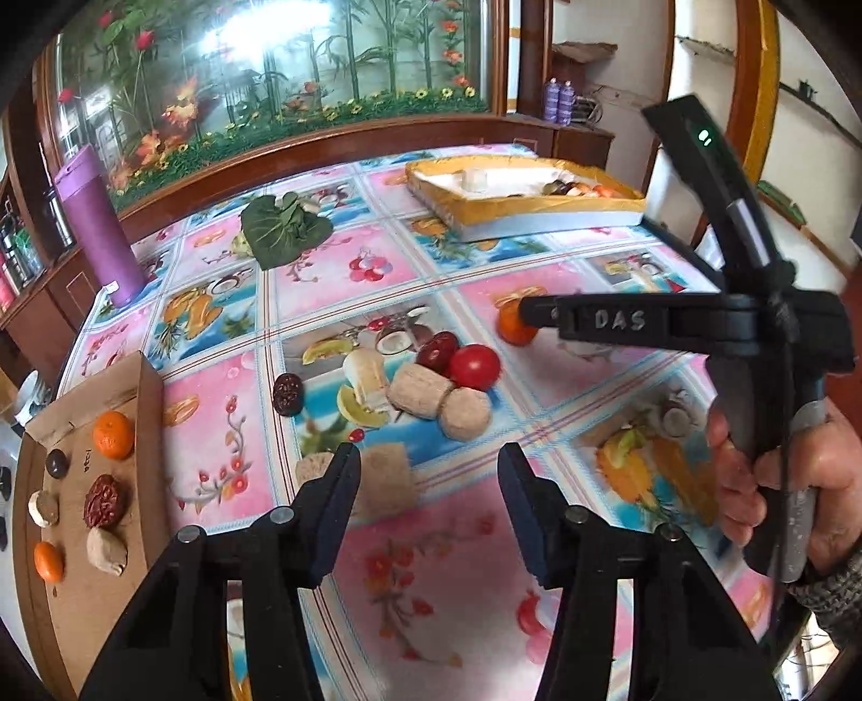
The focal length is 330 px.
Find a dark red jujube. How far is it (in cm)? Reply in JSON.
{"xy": [438, 348], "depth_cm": 20.0}
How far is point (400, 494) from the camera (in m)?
0.138
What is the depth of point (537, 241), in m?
0.325
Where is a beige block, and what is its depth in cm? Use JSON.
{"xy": [384, 481], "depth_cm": 13.7}
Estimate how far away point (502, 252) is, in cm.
30.8
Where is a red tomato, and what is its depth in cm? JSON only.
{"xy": [474, 366], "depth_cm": 18.6}
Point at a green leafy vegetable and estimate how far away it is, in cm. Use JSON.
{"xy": [283, 229], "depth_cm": 30.1}
